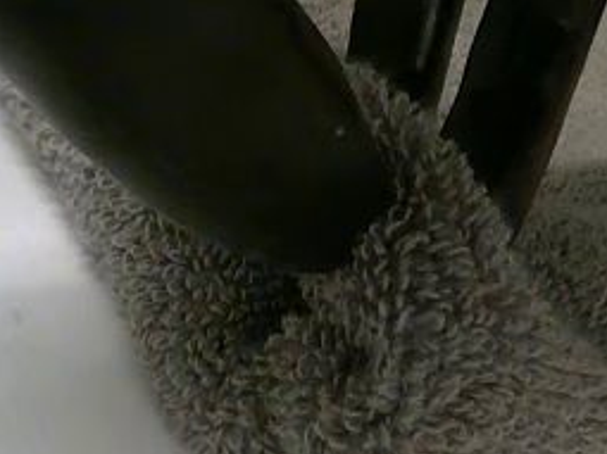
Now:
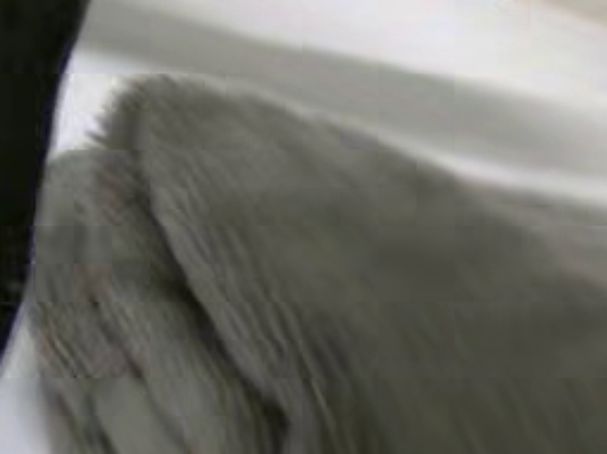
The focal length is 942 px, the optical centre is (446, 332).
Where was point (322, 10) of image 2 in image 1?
out of view
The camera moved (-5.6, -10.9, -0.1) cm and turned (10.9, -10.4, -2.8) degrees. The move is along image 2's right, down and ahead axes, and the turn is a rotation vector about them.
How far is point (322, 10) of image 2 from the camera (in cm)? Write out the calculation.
In image 1: out of view, so can't triangulate
Depth ≈ 53.6 cm
